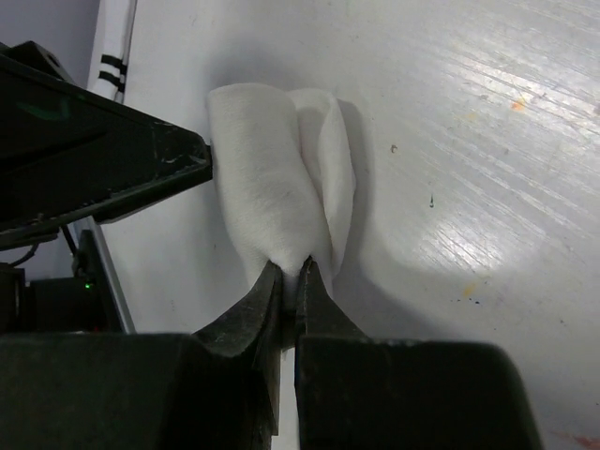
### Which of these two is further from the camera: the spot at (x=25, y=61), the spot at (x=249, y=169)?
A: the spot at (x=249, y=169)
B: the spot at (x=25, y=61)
B: the spot at (x=25, y=61)

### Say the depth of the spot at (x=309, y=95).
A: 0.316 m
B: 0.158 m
B: 0.158 m

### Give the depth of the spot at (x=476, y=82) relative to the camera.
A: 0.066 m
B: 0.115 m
B: 0.115 m

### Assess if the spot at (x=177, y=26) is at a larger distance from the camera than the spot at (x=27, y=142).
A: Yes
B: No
A: Yes

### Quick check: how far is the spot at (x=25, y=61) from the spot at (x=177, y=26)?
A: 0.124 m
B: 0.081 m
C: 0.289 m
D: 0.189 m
A: 0.124 m

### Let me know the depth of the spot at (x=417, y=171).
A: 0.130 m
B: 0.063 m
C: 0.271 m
A: 0.130 m

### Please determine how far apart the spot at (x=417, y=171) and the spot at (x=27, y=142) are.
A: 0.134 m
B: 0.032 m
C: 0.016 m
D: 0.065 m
A: 0.134 m

